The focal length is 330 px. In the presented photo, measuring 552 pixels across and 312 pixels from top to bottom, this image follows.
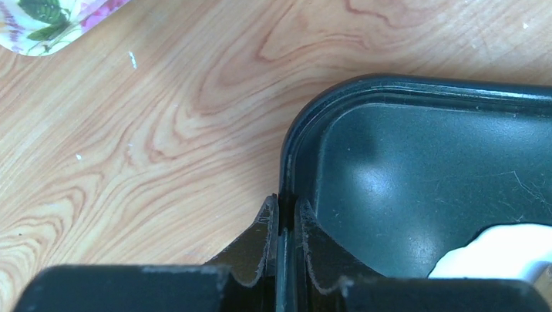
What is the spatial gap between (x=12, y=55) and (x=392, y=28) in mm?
169

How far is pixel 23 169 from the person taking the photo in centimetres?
18.7

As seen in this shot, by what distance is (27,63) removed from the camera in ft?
0.523

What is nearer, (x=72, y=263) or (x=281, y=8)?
(x=281, y=8)

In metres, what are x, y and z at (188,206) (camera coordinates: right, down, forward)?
(-0.047, 0.028, 0.181)

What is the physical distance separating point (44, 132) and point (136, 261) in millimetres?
89

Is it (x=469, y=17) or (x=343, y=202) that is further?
(x=343, y=202)

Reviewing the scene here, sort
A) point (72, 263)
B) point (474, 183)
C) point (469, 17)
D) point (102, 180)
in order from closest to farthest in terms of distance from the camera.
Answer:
point (469, 17), point (474, 183), point (102, 180), point (72, 263)

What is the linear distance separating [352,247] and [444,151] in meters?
0.066

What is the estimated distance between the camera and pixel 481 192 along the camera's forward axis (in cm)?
14.8

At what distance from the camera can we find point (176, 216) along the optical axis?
185 mm

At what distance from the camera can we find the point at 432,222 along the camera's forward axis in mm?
158

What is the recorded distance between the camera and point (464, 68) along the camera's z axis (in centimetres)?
13.0

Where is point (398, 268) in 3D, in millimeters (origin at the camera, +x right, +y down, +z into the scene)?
(65, 59, 170)

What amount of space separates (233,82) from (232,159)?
38mm

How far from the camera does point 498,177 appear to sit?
14.4cm

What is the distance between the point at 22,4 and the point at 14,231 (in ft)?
0.458

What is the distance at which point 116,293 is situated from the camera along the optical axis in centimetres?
3.2

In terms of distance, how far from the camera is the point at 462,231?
0.157 meters

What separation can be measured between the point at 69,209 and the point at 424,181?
193 mm

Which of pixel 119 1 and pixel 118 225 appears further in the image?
pixel 118 225

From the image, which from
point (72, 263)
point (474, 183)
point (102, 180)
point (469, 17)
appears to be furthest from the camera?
point (72, 263)

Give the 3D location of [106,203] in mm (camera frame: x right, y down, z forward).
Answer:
(-94, 27, 188)
